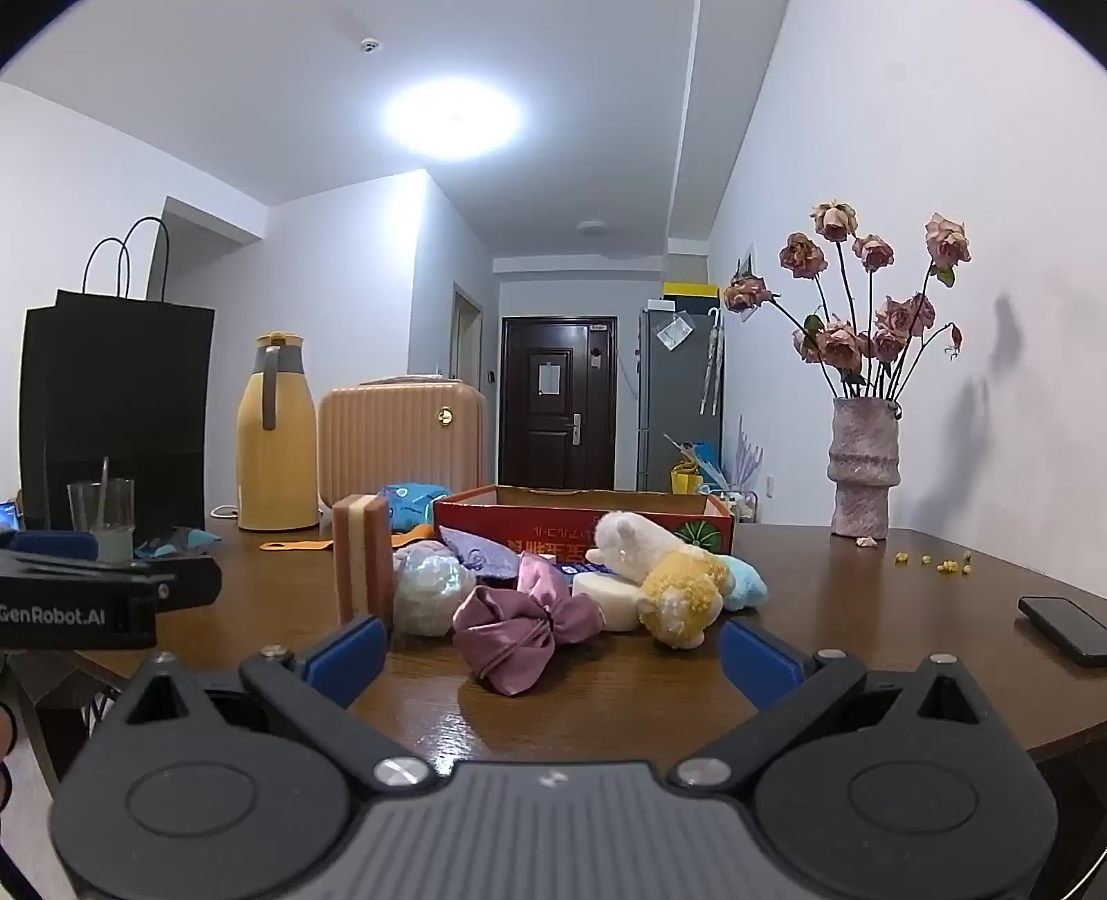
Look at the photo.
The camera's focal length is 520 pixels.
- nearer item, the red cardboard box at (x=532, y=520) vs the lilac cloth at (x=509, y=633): the lilac cloth
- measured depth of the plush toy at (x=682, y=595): 33.0 centimeters
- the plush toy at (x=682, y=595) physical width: 5.6 centimeters
